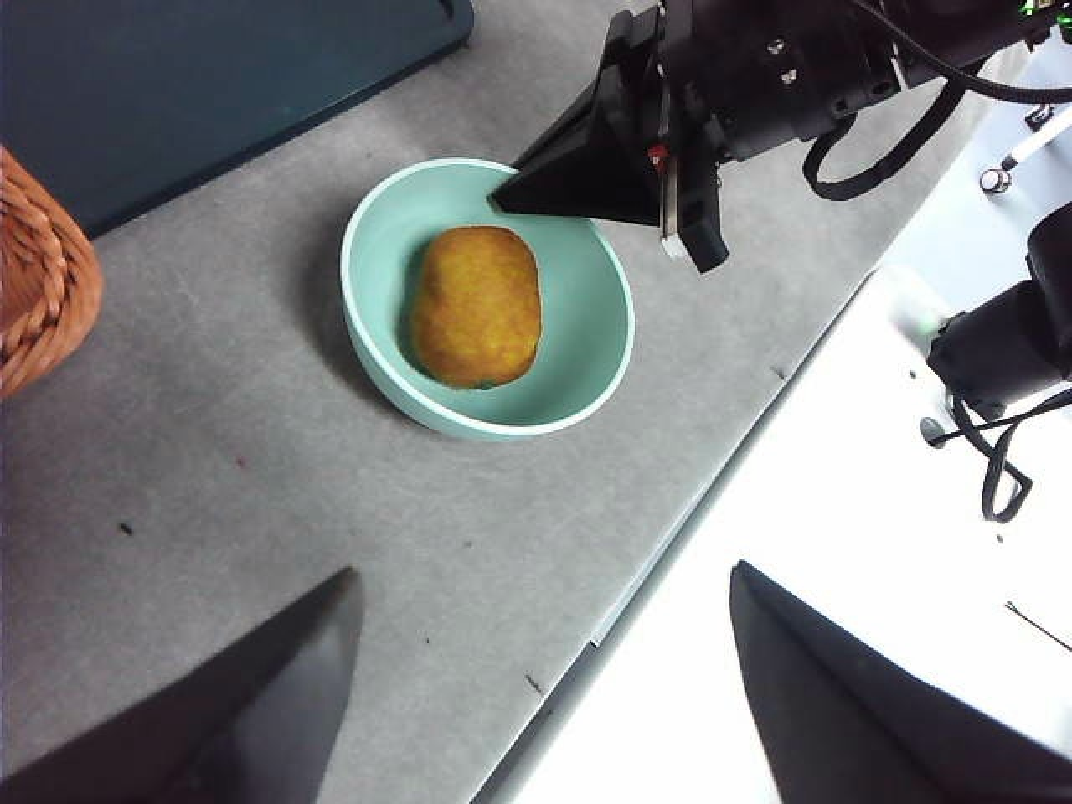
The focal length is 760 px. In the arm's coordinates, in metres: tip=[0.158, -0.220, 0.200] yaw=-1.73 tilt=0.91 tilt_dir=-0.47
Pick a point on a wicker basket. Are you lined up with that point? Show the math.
Wicker basket: pixel (51, 292)
Going straight down, the gripper lands at: (368, 712)
Error right in the image ≈ -0.115 m
Error up in the image ≈ 0.102 m
Image right, in the arm's axes = (cos(yaw), sin(yaw)) = (cos(-1.73), sin(-1.73)) = (-0.159, -0.987)
Image up, in the arm's axes = (-sin(yaw), cos(yaw)) = (0.987, -0.159)
Move = error right · image right + error up · image up = -0.115 · (-0.159, -0.987) + 0.102 · (0.987, -0.159) = (0.119, 0.097) m
New position = tip + move = (0.158, -0.220) + (0.119, 0.097) = (0.277, -0.123) m
Distance to move = √(0.119² + 0.097²) = 0.154 m
Lined up (within 0.02 m)? 0.154 ≥ 0.02, so no
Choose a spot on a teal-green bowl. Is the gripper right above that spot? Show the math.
Teal-green bowl: pixel (432, 196)
Going straight down, the gripper lands at: (368, 712)
Error right in the image ≈ -0.003 m
Error up in the image ≈ 0.195 m
Image right, in the arm's axes = (cos(yaw), sin(yaw)) = (cos(-1.73), sin(-1.73)) = (-0.159, -0.987)
Image up, in the arm's axes = (-sin(yaw), cos(yaw)) = (0.987, -0.159)
Move = error right · image right + error up · image up = -0.003 · (-0.159, -0.987) + 0.195 · (0.987, -0.159) = (0.193, -0.028) m
New position = tip + move = (0.158, -0.220) + (0.193, -0.028) = (0.351, -0.248) m
Distance to move = √(0.193² + (-0.028)²) = 0.195 m
Lined up (within 0.02 m)? 0.195 ≥ 0.02, so no
